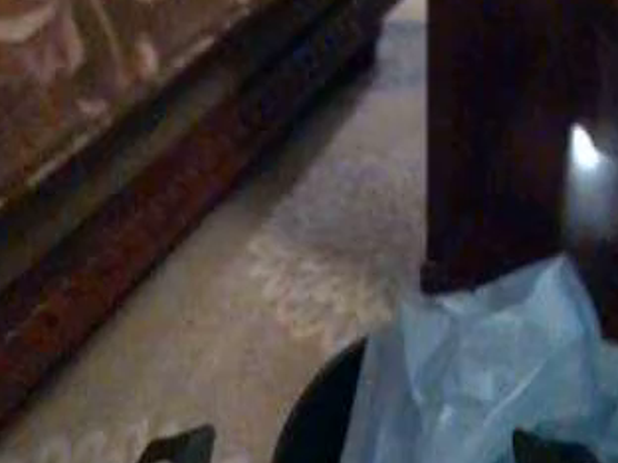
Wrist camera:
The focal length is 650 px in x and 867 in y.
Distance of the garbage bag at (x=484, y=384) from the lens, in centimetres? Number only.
30.2
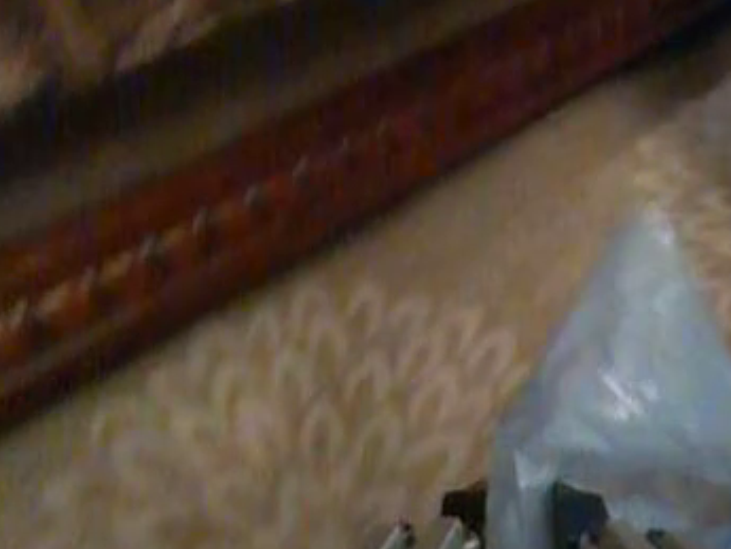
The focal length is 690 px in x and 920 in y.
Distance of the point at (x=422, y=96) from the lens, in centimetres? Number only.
60.5
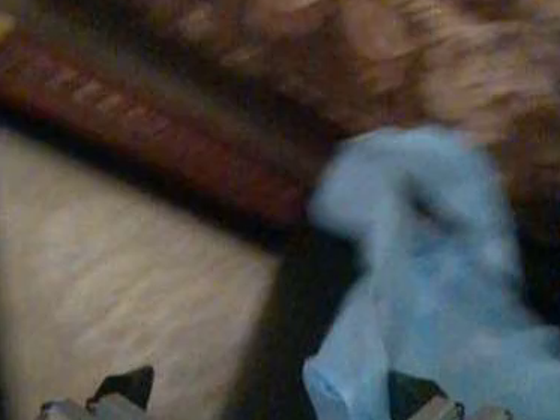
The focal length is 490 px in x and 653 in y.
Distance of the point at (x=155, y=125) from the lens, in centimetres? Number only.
82.0
